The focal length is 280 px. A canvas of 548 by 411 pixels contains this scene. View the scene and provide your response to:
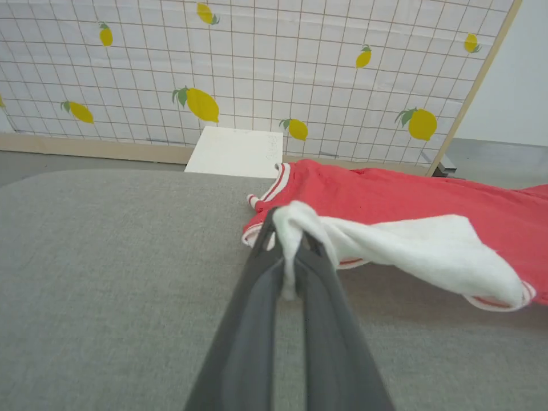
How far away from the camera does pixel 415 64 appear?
63.2 cm

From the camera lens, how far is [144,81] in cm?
68.0

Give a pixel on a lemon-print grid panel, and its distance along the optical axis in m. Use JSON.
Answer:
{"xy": [253, 69], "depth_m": 0.653}

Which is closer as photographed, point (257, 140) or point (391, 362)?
point (391, 362)

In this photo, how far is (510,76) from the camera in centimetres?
80.7

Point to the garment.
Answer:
[424,194]

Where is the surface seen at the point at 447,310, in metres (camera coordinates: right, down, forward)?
(0.116, 0.071, 0.186)

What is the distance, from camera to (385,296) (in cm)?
19.2

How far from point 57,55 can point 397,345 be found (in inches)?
34.58

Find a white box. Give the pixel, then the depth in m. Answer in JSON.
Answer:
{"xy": [237, 151], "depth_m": 0.697}

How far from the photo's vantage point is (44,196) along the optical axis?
26.4 centimetres

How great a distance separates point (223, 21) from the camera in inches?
22.98

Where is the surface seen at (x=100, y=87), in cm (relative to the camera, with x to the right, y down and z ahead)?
(-44.5, -30.4, 69.3)

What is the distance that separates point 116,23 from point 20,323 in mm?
663

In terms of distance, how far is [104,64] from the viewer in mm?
651

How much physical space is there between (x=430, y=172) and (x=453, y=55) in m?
0.34

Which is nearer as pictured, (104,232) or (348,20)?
(104,232)

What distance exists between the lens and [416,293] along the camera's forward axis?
0.20m

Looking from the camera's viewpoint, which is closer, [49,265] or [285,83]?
[49,265]

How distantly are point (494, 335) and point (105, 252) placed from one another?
10.86 inches
